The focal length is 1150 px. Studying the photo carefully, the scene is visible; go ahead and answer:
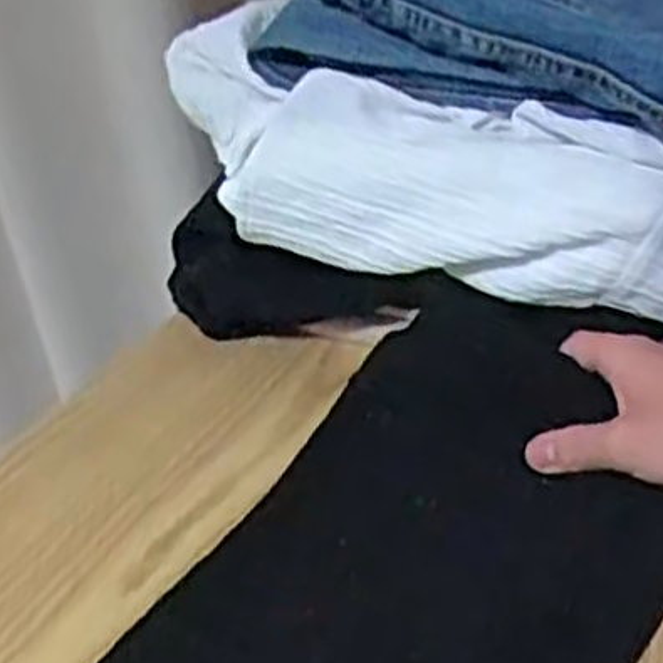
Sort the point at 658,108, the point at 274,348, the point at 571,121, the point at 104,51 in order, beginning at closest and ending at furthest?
the point at 658,108
the point at 571,121
the point at 274,348
the point at 104,51

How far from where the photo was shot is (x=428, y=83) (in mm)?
603

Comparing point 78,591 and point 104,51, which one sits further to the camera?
point 104,51

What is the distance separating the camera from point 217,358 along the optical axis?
69.5cm

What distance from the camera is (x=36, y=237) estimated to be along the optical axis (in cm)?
98.4

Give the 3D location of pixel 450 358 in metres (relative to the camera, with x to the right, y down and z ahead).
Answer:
(0.061, 0.014, 0.587)

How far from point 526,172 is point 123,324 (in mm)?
549

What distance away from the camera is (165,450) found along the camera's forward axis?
62.4 centimetres

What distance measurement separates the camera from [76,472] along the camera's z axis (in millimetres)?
606

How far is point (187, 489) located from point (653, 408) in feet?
0.786

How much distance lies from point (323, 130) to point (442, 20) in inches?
3.24

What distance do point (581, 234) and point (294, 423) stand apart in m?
0.184

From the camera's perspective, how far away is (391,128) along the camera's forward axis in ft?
1.948

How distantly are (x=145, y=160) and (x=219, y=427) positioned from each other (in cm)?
37.3

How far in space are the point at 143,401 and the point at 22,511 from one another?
0.343 ft

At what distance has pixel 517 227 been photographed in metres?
0.556

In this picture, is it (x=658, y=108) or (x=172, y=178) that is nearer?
(x=658, y=108)

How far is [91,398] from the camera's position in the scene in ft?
2.154

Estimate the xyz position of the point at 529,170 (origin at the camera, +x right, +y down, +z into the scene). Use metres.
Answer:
(0.099, -0.081, 0.568)

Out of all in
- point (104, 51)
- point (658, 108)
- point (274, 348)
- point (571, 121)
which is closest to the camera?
point (658, 108)

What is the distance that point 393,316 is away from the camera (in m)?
0.668

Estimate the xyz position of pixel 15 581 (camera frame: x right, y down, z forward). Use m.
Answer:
(-0.146, 0.116, 0.549)
